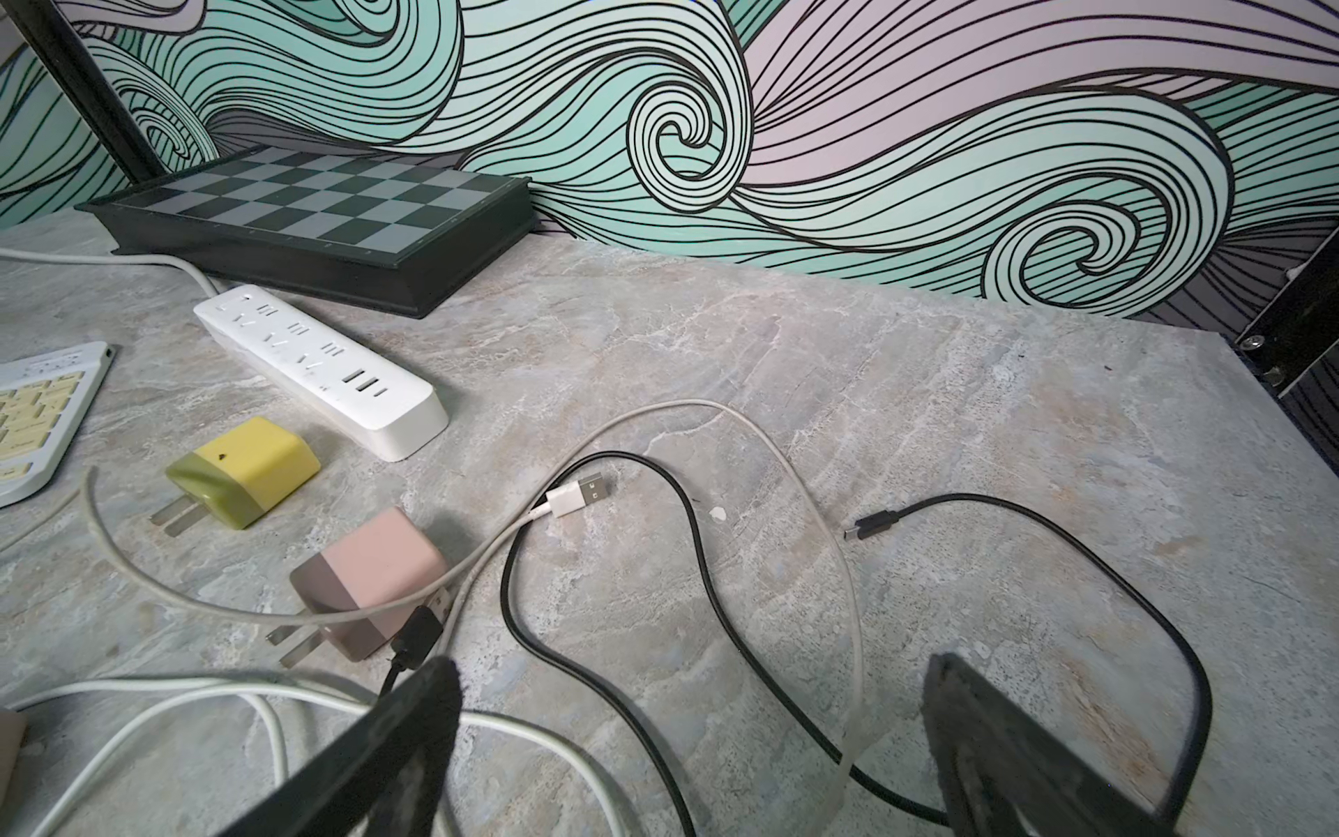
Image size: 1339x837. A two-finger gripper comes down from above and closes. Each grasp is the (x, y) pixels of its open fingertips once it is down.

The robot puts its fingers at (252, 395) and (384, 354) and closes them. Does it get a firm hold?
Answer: Yes

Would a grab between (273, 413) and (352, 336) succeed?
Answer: Yes

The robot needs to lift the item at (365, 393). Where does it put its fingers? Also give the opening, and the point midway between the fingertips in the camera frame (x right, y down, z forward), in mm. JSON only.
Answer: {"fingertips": [[241, 402], [364, 333]], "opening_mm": 81, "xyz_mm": [-251, -31, 314]}

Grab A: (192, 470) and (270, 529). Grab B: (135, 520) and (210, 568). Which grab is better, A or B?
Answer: A

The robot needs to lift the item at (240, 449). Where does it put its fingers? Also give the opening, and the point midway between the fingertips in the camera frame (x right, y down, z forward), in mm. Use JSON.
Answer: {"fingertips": [[190, 543], [308, 428]], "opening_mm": 72, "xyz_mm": [-226, 32, 248]}

